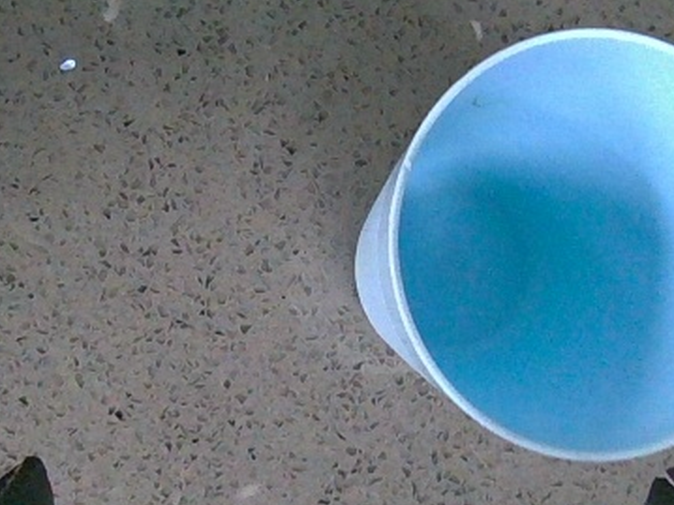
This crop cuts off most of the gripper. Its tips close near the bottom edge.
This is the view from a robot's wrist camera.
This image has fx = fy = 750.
the blue cup at 646,306 axial distance ahead of gripper (cm): 6.0
the blue cup at 646,306 lateral position vs fingertips (cm; use signs: + is right): 6.9
